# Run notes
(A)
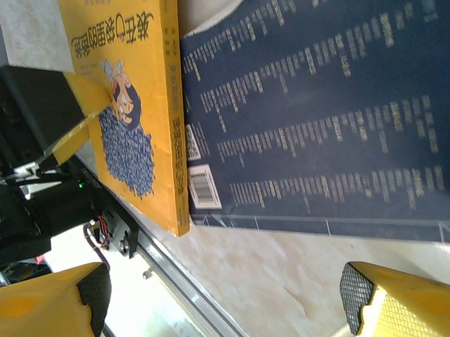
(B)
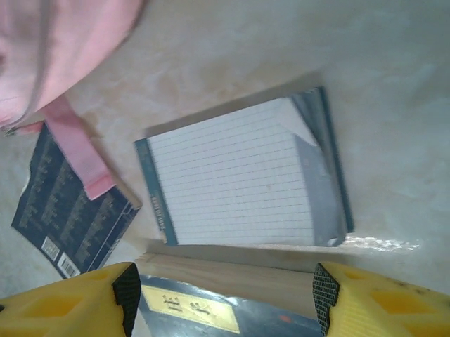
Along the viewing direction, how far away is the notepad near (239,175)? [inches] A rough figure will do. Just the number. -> 7
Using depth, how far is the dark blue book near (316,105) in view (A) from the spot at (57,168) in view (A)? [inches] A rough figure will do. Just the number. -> 15
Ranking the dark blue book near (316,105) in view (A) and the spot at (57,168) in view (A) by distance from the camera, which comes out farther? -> spot at (57,168) in view (A)
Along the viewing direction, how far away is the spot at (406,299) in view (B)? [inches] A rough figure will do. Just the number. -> 3
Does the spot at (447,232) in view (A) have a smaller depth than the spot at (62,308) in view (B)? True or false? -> False
